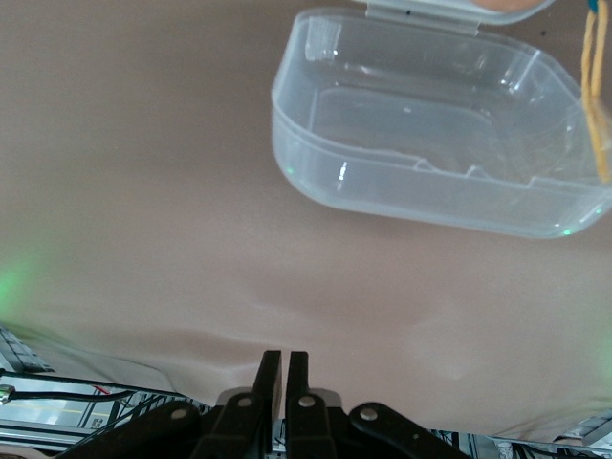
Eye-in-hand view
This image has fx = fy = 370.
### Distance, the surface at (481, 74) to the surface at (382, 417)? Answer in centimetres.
about 17.0 centimetres

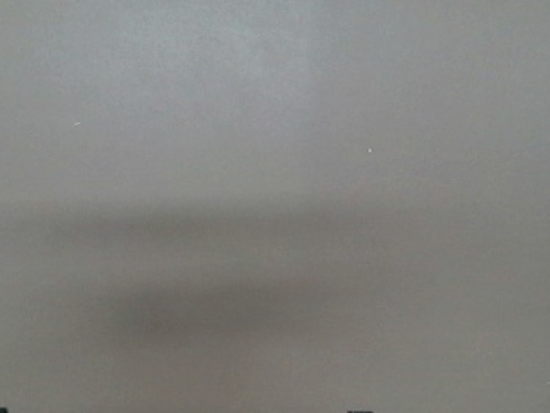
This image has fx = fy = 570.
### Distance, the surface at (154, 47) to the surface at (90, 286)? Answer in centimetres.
about 23.4 centimetres

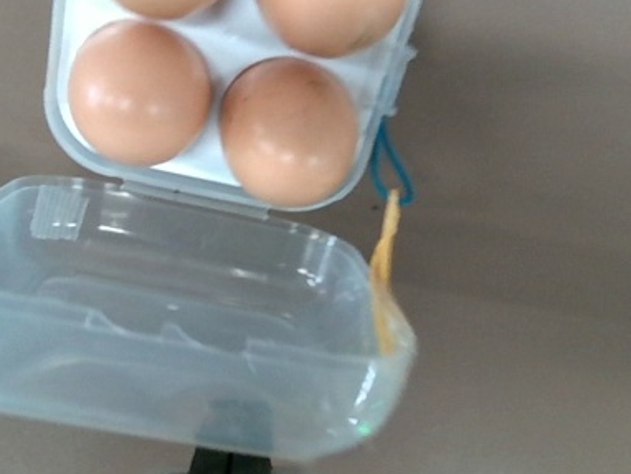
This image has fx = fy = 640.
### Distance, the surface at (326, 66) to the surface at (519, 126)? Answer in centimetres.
about 8.4 centimetres

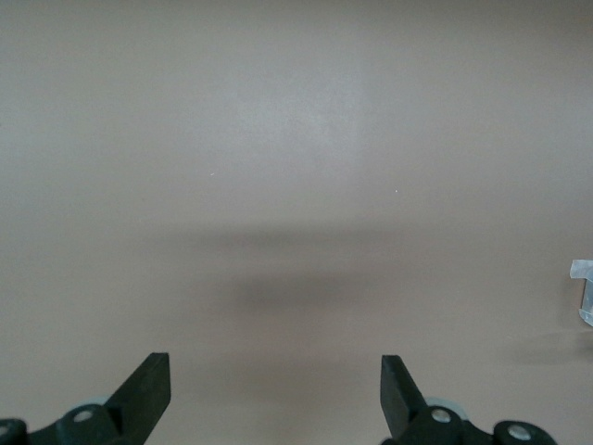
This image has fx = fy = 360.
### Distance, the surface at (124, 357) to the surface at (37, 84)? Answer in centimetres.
about 42.6 centimetres

